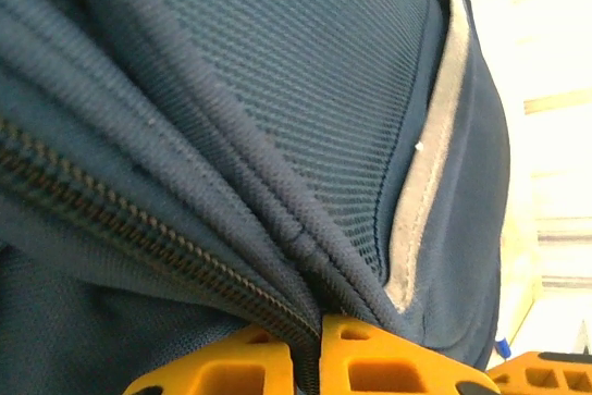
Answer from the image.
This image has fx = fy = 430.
Operator: If you swept your gaze across the photo from one side edge to the other, which edge, left or right, should you start from to reach the coarse black zipper teeth at column 42, row 171 as late as possible?
Robot: right
Operator: If this photo were flipped vertically, which side would the coarse black zipper teeth at column 42, row 171 be on, left or right?
Robot: left
